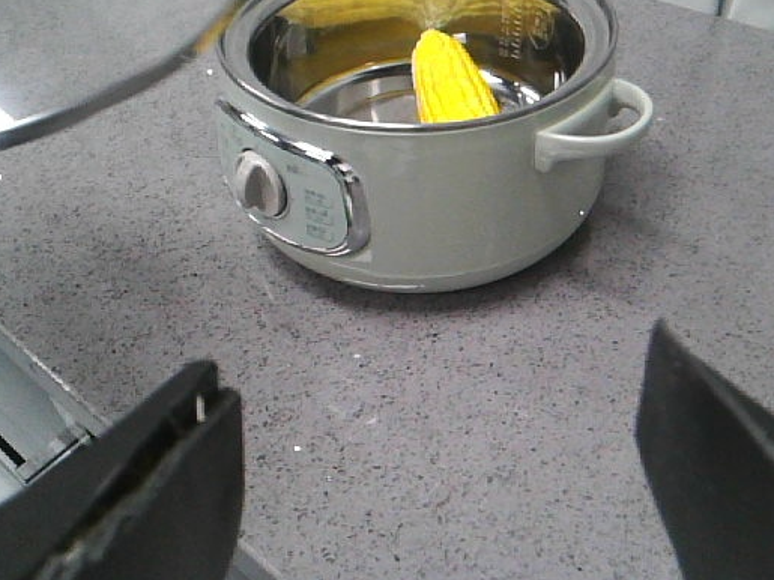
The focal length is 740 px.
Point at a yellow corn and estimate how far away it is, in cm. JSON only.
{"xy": [451, 80], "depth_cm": 46.3}
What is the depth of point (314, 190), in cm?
38.6
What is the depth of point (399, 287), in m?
0.426
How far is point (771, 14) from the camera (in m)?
0.700
